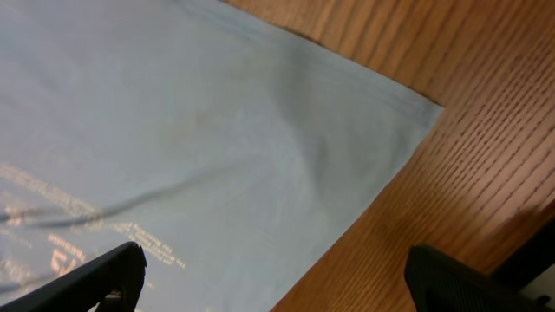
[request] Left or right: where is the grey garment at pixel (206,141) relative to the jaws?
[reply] Left
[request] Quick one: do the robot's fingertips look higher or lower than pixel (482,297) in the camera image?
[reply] Higher
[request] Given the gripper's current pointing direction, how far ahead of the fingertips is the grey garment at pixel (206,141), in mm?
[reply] 150mm
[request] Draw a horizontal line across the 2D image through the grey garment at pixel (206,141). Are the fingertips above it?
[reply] No
